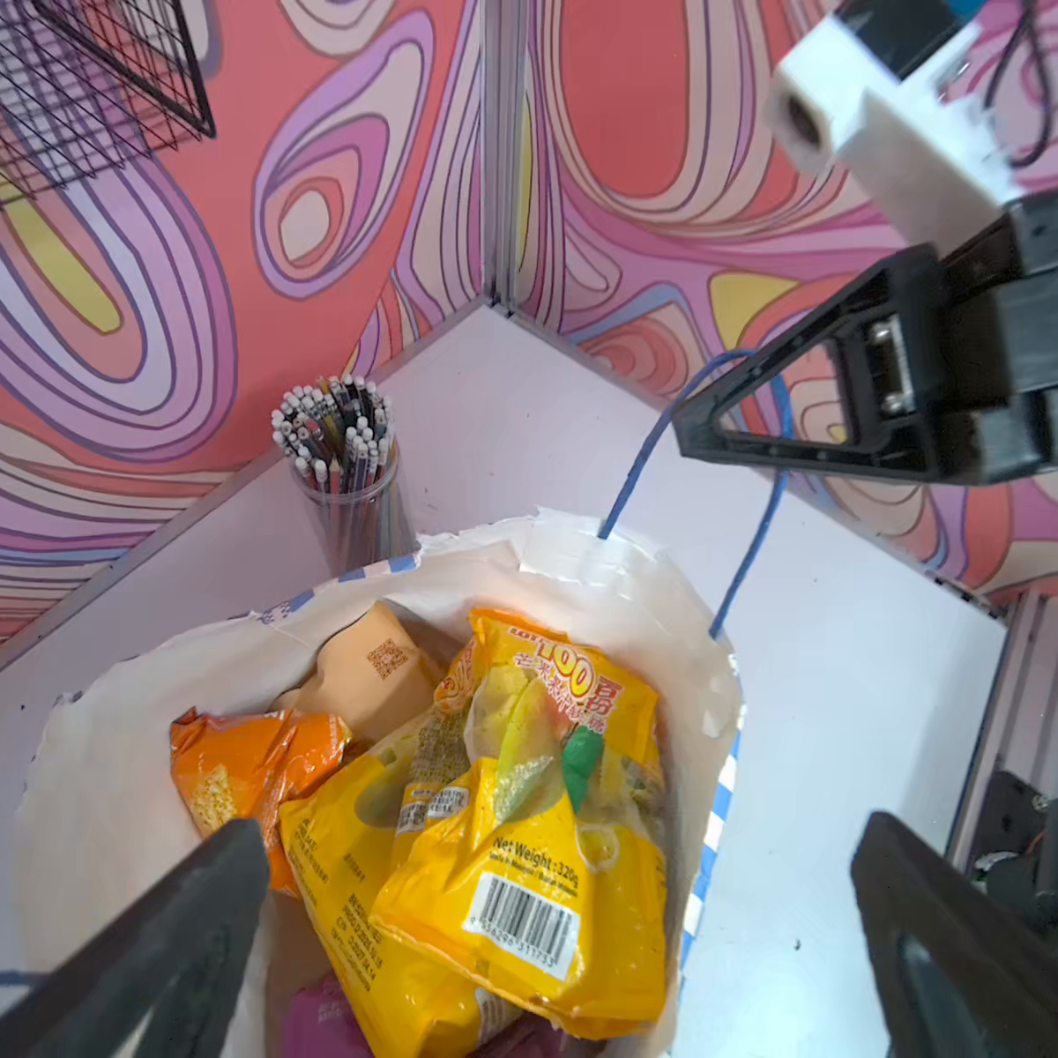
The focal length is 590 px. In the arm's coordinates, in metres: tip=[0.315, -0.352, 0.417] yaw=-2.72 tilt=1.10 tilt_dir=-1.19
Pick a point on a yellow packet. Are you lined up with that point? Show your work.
Yellow packet: at (528, 887)
Spot straight below the gripper: (500, 935)
Error right in the picture ≈ 0.011 m
Error up in the picture ≈ 0.016 m
Picture right, in the arm's axes = (cos(yaw), sin(yaw)) = (cos(-2.72), sin(-2.72)) = (-0.912, -0.409)
Picture up, in the arm's axes = (-sin(yaw), cos(yaw)) = (0.409, -0.912)
Move = error right · picture right + error up · picture up = 0.011 · (-0.912, -0.409) + 0.016 · (0.409, -0.912) = (-0.003, -0.019) m
Goal = tip + move = (0.315, -0.352) + (-0.003, -0.019) = (0.312, -0.371) m
Distance to move = √((-0.003)² + (-0.019)²) = 0.019 m
Lined up (within 0.02 m)? 0.019 < 0.02, so yes
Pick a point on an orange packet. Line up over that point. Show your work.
Orange packet: at (246, 762)
Spot straight below the gripper: (500, 935)
Error right in the picture ≈ -0.138 m
Error up in the picture ≈ 0.077 m
Picture right, in the arm's axes = (cos(yaw), sin(yaw)) = (cos(-2.72), sin(-2.72)) = (-0.912, -0.409)
Picture up, in the arm's axes = (-sin(yaw), cos(yaw)) = (0.409, -0.912)
Move = error right · picture right + error up · picture up = -0.138 · (-0.912, -0.409) + 0.077 · (0.409, -0.912) = (0.157, -0.014) m
Goal = tip + move = (0.315, -0.352) + (0.157, -0.014) = (0.472, -0.366) m
Distance to move = √(0.157² + (-0.014)²) = 0.158 m
Lined up to begin with (within 0.02 m)? 0.158 ≥ 0.02, so no
